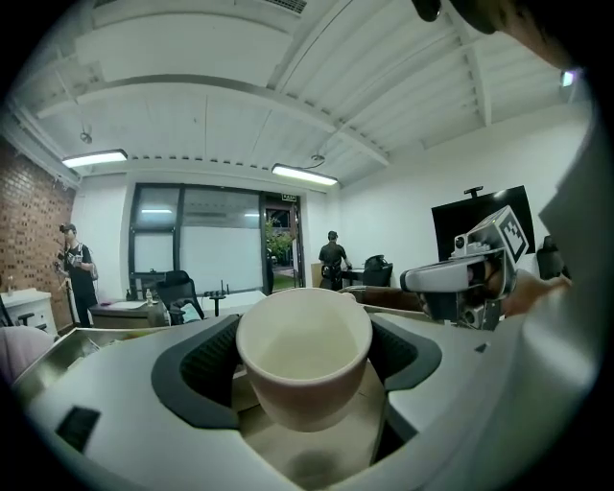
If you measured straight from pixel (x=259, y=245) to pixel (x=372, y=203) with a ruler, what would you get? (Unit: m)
Estimated: 2.51 m.
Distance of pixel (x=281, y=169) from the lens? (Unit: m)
Estimated at 1.93 m.
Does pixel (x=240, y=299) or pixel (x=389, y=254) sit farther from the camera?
That's pixel (x=389, y=254).
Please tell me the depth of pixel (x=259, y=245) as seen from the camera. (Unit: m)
It's about 2.83 m away.
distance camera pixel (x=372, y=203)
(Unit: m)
About 2.86 m from the camera.
